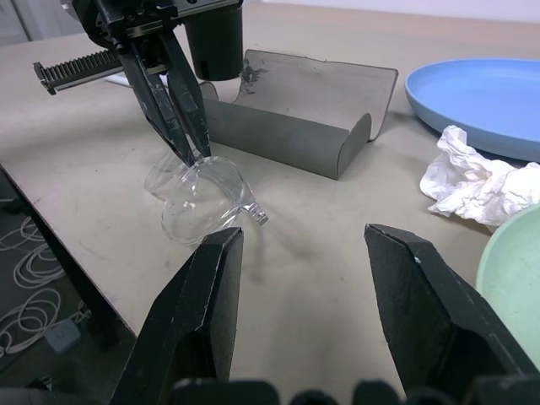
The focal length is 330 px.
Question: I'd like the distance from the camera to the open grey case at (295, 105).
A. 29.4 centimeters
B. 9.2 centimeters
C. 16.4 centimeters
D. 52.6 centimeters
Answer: A.

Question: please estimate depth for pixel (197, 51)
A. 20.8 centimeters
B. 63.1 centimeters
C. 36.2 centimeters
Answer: C.

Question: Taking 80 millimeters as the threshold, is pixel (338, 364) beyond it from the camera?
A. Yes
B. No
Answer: A.

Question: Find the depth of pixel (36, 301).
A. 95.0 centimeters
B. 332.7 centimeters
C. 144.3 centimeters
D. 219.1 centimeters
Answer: A.

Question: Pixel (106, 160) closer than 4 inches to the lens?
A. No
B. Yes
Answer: A.

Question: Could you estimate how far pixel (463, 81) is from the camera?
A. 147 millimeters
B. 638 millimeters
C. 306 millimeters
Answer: C.

